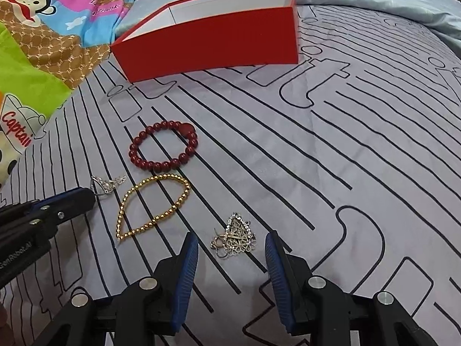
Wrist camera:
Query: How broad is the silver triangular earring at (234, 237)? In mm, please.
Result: I'd say 27 mm.
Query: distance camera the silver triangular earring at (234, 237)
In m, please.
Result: It's about 0.136 m away.
